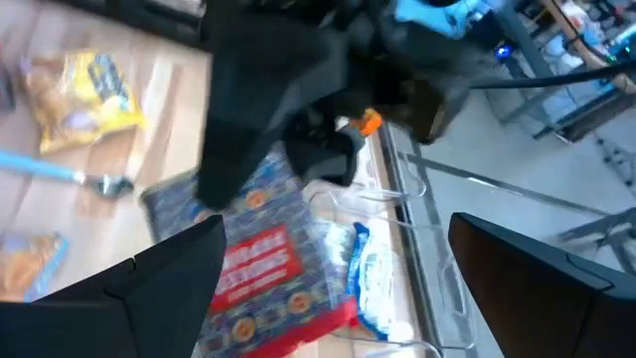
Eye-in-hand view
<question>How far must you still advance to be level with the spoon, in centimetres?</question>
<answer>About 26.2 centimetres, forward only.</answer>
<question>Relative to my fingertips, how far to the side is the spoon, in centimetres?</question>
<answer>My estimate is 25.7 centimetres left.</answer>
